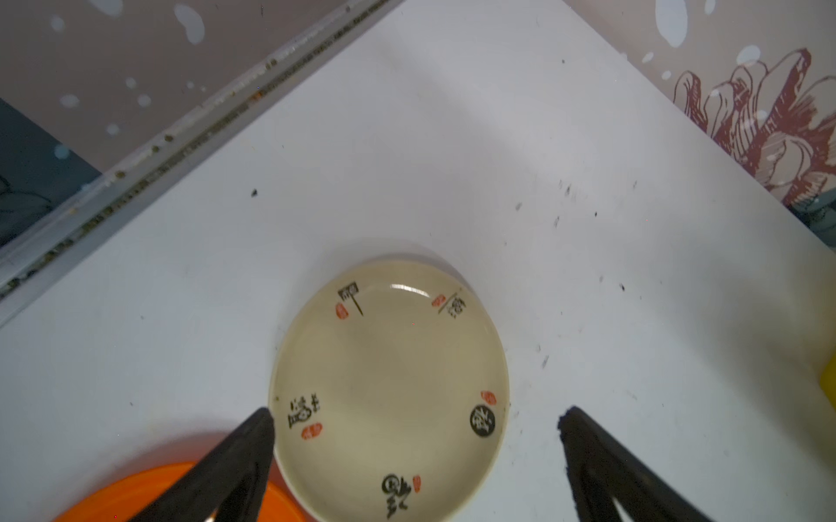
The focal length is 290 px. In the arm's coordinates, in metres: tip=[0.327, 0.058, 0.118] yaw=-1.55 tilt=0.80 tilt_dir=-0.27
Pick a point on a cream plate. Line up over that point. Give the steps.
Cream plate: at (390, 385)
Where the gripper would land: (366, 385)
Gap right in the image ≈ 0.016 m
Gap up in the image ≈ 0.000 m
Image right, in the arm's axes = (cos(yaw), sin(yaw)) = (cos(-1.55), sin(-1.55)) = (0.021, -1.000)
Image up, in the arm's axes = (-sin(yaw), cos(yaw)) = (1.000, 0.021)
Move = gap right × image right + gap up × image up = 0.016 × (0.021, -1.000) + 0.000 × (1.000, 0.021) = (0.000, -0.016) m
New position = tip + move = (0.327, 0.058) + (0.000, -0.016) = (0.327, 0.042) m
Distance to move = √(0.000² + (-0.016)²) = 0.016 m
Already lined up (within 0.02 m)? 0.016 < 0.02, so yes
